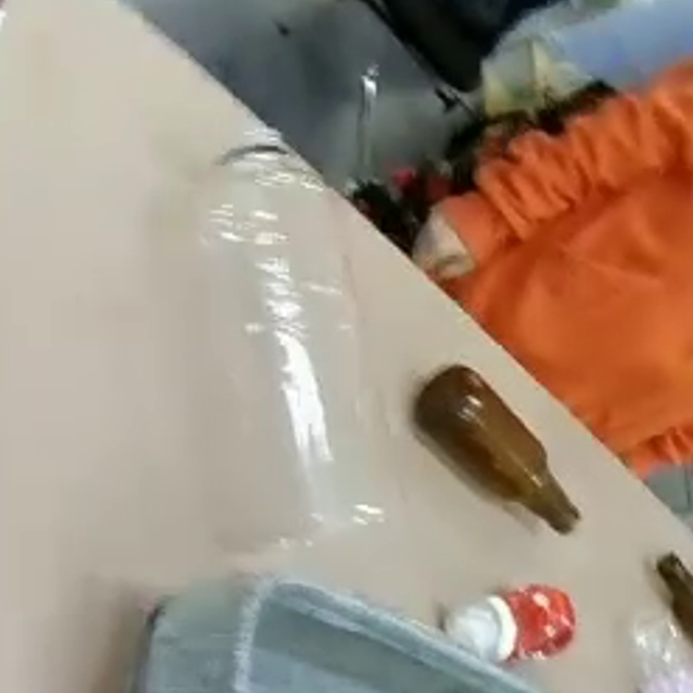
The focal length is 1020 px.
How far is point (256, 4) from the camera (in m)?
2.210
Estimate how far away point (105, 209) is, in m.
0.501
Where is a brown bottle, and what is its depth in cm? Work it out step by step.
Location: (458, 411)
Edges: (477, 477), (527, 428)
Apparent span = √((527 − 477)² + (477 − 428)²) = 70 px
True span ≈ 5.3 cm
Depth = focal length × true span / apparent span = 1020 × 5.3 / 70 = 77.2 cm
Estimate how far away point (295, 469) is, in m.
0.586
